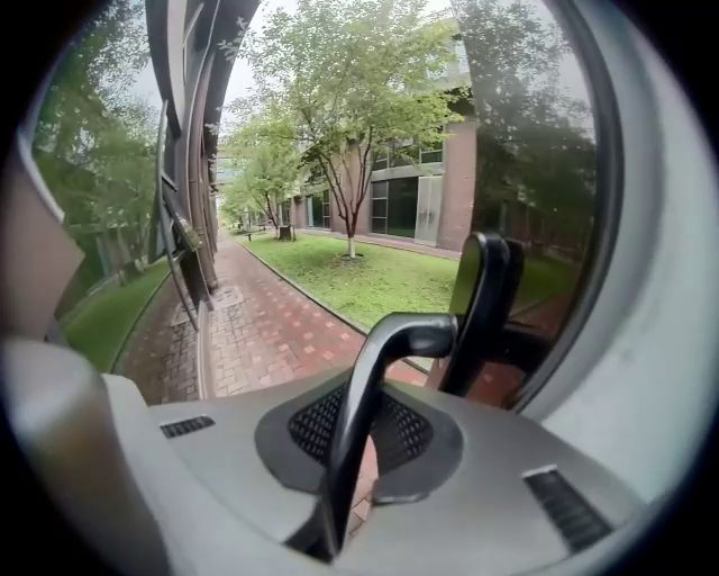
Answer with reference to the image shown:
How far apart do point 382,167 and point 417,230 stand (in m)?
3.069

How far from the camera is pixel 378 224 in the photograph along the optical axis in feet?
23.993

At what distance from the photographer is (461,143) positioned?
389.2cm

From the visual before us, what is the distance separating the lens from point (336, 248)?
17.113 feet

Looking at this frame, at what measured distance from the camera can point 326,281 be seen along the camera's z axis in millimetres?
2974

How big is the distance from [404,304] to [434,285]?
888 mm

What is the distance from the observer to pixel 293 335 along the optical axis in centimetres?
171.5

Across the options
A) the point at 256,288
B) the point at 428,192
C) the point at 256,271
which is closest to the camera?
the point at 256,288

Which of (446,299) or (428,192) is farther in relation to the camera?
(428,192)

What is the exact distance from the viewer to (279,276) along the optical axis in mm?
3226

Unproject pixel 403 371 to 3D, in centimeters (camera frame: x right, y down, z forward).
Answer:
(35.8, 72.5, 129.8)

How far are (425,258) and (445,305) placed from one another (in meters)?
2.497

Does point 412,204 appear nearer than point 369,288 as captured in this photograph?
No

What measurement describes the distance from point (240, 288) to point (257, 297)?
2.104 feet

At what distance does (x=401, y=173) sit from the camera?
5719 mm

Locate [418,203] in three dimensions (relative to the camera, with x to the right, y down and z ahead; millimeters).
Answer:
(2131, -3046, 5726)

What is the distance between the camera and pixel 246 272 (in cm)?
343.2

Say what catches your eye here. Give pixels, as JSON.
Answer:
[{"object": "door handle", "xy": [388, 350]}]
